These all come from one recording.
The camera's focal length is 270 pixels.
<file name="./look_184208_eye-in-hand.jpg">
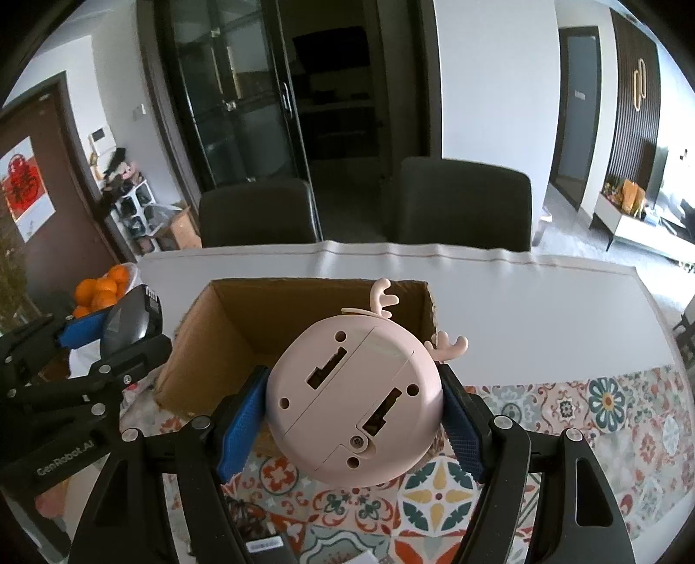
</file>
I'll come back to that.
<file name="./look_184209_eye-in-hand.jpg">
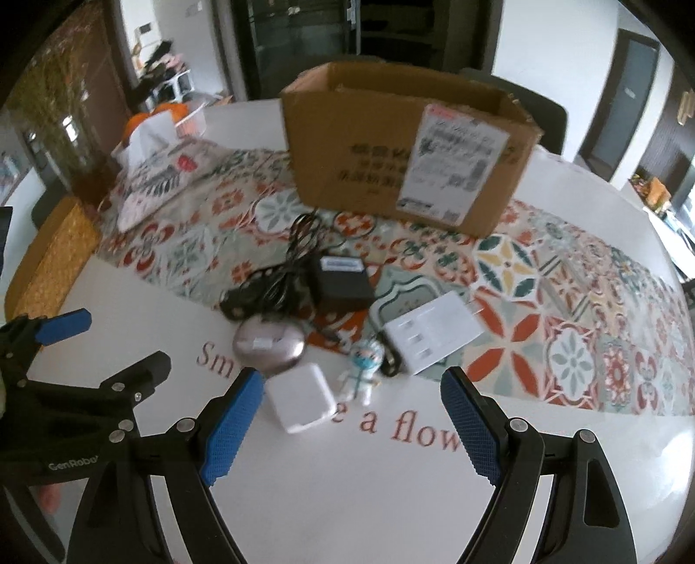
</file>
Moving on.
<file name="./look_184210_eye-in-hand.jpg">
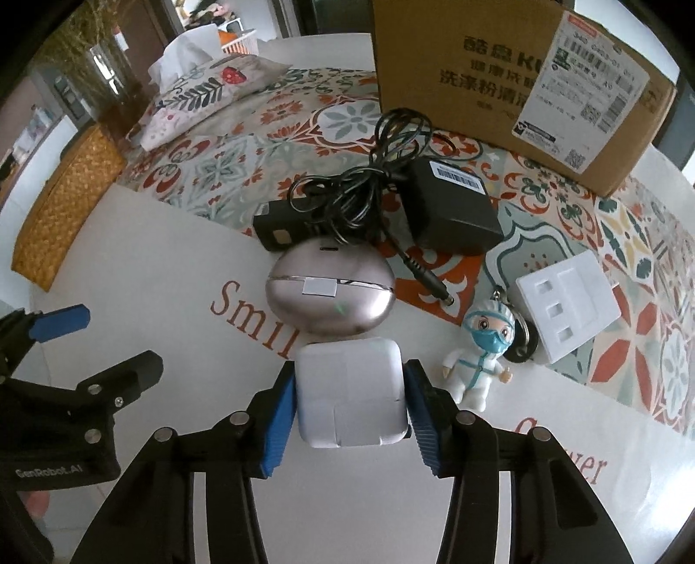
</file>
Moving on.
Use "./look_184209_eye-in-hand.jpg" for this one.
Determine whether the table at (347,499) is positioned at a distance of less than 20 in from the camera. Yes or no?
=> yes
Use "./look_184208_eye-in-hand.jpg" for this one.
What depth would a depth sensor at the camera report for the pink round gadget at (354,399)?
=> It's about 3.5 in away.
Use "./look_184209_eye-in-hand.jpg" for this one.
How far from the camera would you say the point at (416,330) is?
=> It's about 8.5 in away.
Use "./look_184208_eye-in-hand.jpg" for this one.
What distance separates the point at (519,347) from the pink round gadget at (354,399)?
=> About 13.8 in.
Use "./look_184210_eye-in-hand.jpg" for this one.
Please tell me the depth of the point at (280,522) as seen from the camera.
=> The camera is 4.1 in from the point at (280,522).
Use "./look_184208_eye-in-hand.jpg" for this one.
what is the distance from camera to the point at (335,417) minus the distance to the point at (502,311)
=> Just about -11.7 in.
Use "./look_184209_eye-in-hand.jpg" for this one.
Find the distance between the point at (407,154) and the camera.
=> It's 8.4 in away.
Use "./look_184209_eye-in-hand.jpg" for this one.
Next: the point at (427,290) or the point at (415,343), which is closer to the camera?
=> The point at (415,343), by the look of it.
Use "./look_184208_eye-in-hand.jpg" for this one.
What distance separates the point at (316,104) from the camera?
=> Estimated at 97.9 in.
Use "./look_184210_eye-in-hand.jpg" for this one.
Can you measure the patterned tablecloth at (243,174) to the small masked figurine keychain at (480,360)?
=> It comes to 8.7 in.
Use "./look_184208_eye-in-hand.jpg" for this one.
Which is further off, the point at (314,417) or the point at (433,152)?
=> My answer is the point at (433,152).
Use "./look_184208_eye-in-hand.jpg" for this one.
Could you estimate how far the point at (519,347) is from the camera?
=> I'd estimate 13.2 in.
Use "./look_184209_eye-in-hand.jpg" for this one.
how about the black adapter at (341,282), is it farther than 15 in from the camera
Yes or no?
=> no
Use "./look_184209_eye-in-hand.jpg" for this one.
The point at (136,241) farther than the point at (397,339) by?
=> 3.8 in.
